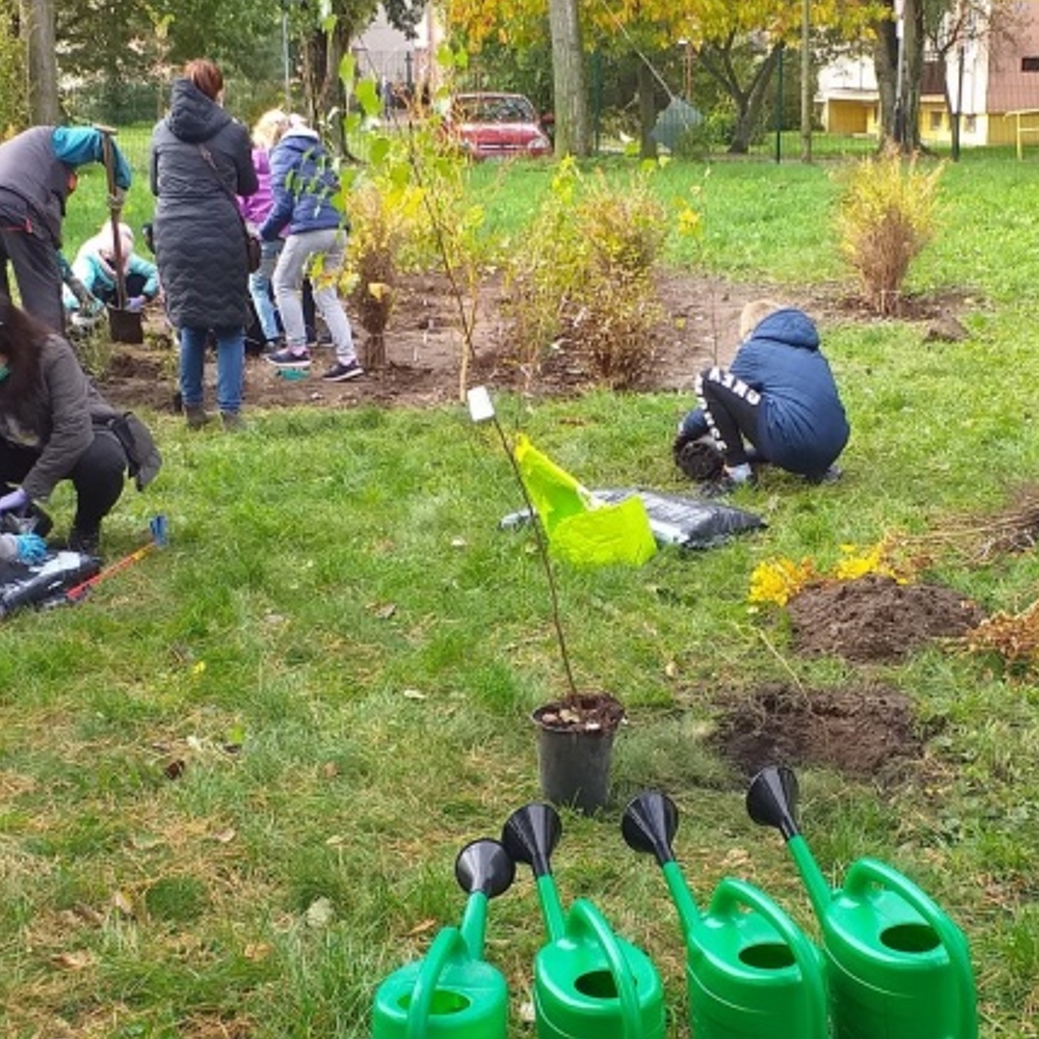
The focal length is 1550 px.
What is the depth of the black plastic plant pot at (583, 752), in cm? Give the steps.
Edge pixels: (585, 692), (585, 814)
Physical span ≈ 31.3 cm
Span in the image = 814 − 692 = 122 px
Depth = focal length × physical span / span in the image = 1550 × 31.3 / 122 = 397.7 cm
